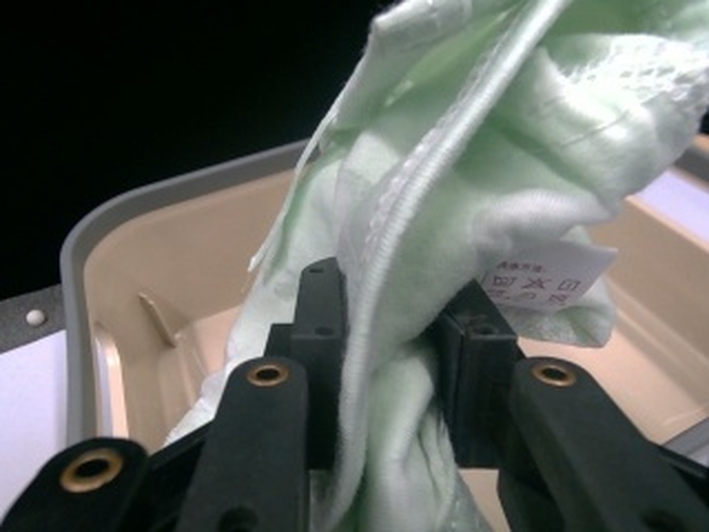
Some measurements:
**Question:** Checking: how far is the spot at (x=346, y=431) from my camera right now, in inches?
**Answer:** 2.9

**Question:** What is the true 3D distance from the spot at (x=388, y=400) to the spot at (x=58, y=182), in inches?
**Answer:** 35.2

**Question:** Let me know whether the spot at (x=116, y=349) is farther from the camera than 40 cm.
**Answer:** no

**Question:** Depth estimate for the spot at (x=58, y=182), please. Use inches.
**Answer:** 31.3

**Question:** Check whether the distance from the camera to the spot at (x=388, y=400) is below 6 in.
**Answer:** yes

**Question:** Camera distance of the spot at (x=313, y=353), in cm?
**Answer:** 7.3

